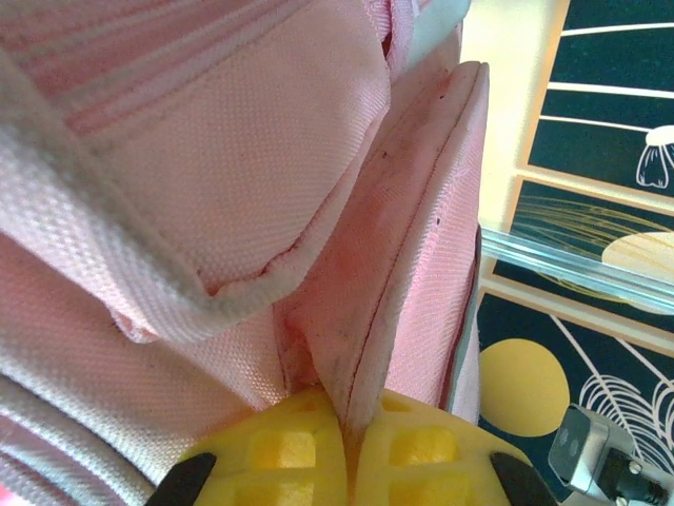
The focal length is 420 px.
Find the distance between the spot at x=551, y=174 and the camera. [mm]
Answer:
623 millimetres
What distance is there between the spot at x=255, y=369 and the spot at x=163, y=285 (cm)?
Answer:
3.1 centimetres
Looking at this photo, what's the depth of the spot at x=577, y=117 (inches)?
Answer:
19.9 inches
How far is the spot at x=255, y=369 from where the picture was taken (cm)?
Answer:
8.5 centimetres
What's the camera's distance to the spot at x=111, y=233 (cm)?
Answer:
5.6 centimetres
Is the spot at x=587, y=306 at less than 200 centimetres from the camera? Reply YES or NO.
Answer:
YES
